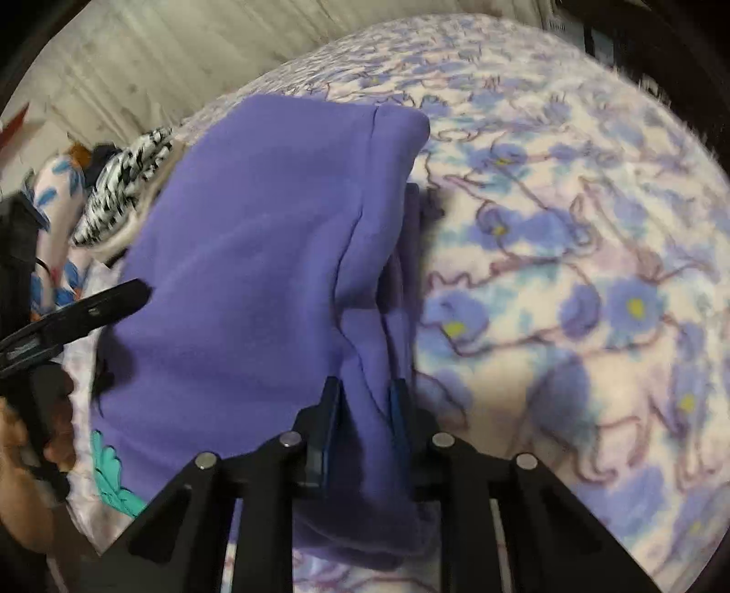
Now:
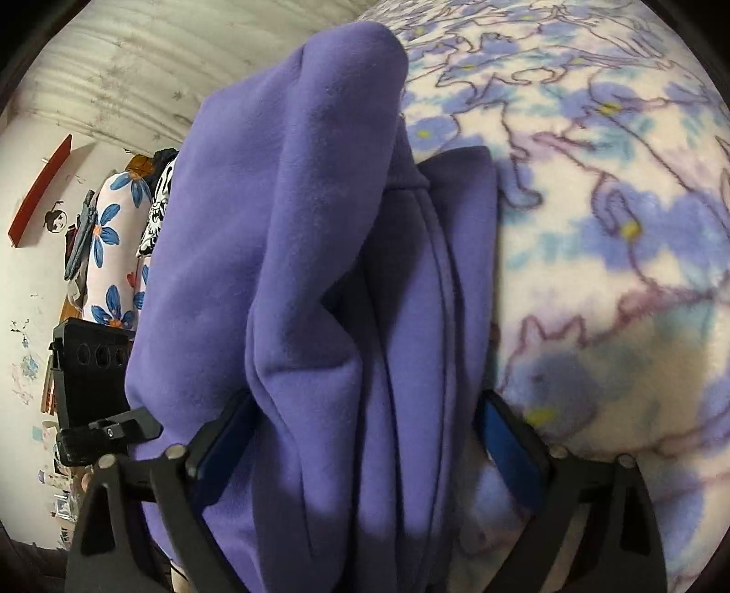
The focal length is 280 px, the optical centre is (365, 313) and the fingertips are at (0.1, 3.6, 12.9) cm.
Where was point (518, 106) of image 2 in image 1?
[438, 156]
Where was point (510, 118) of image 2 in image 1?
[431, 164]
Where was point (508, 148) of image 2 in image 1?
[426, 183]
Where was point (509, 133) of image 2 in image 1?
[429, 174]
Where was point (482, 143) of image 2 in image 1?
[412, 180]
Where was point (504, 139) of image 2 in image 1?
[425, 177]
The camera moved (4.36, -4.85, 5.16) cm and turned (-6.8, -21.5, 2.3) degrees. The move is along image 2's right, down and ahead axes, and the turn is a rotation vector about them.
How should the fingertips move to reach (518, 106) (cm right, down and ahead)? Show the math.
In image 1: (438, 156)
Lens distortion: too large to triangulate
Estimated depth ≈ 11.4 cm
Right of the camera ≈ 9.2 cm
Down from the camera ≈ -12.4 cm
From the fingertips = (right, down, depth) - fingertips = (9.2, -12.4, 11.4) - (0.1, 3.6, 12.9) = (9.1, -16.0, -1.5) cm
If I closed now, would that point be between the fingertips? no
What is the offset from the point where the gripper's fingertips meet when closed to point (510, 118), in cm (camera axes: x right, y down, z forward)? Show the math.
In image 1: (431, 164)
Lens distortion: too large to triangulate
Estimated depth ≈ 11.6 cm
Right of the camera ≈ 8.4 cm
Down from the camera ≈ -11.3 cm
From the fingertips = (right, down, depth) - fingertips = (8.4, -11.3, 11.6) - (0.1, 3.6, 12.9) = (8.3, -14.9, -1.3) cm
If I closed now, would that point be between the fingertips? no
